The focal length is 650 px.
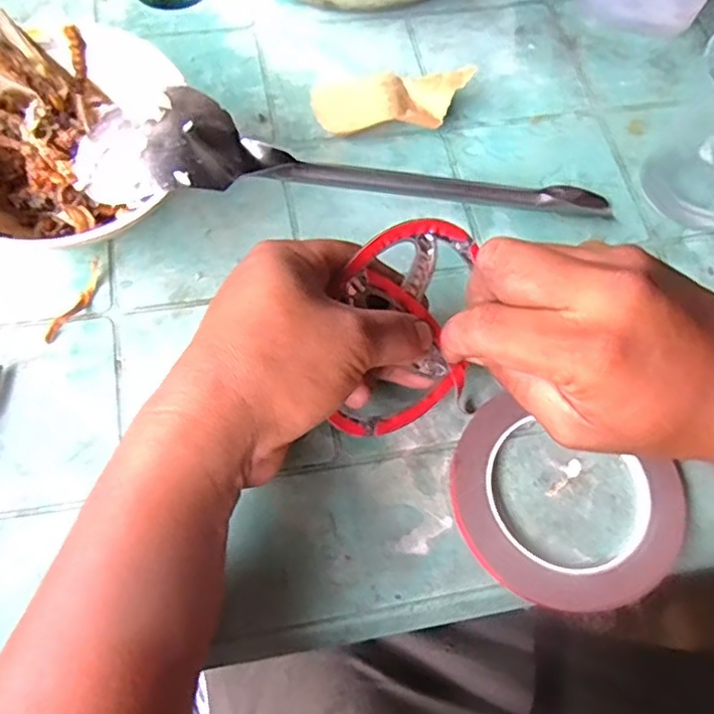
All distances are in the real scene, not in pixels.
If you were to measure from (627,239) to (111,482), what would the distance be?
32.7 cm

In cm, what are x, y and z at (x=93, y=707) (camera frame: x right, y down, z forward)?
(-8.6, 11.5, 20.3)

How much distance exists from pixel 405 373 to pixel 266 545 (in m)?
0.11

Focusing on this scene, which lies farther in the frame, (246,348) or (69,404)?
(69,404)

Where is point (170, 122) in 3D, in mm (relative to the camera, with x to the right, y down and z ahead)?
(-97, -121, 338)

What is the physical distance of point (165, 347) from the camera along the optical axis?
0.35 m

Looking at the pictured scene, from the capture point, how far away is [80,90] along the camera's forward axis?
0.38 meters

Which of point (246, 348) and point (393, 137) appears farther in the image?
point (393, 137)

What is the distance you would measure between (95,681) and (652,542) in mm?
255

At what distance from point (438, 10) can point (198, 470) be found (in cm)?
38.6

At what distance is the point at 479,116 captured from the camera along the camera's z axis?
436 mm

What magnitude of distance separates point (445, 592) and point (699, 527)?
13.4 cm

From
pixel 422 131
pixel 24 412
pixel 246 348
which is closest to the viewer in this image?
pixel 246 348

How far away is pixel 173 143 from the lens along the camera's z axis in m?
0.33

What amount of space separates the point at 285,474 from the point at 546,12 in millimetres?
383

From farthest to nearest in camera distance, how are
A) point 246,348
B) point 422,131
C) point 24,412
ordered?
1. point 422,131
2. point 24,412
3. point 246,348

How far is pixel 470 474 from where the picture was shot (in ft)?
1.06

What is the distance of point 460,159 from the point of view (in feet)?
1.38

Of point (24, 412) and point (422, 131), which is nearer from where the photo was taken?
point (24, 412)

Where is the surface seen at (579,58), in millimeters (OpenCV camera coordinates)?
(153, -205, 464)

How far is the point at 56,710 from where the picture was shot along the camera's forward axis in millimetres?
201

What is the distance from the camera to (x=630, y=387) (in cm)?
26.0

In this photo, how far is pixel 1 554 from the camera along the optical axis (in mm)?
289
